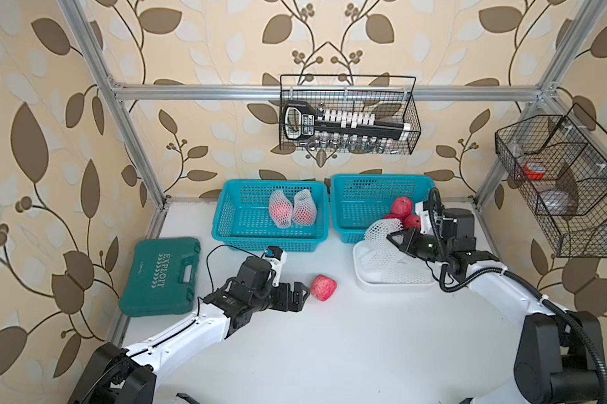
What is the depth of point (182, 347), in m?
0.504
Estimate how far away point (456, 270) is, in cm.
67.0
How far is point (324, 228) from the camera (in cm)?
101.4
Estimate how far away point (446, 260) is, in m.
0.680
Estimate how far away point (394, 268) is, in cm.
99.4
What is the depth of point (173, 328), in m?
0.526
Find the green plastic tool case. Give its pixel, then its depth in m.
(162, 278), 0.965 m
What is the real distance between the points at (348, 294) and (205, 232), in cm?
46.3
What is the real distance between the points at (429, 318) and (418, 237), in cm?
26.2
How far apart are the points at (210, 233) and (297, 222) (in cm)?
29.0
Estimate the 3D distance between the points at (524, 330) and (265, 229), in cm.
81.5
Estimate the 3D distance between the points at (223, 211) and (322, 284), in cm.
40.7
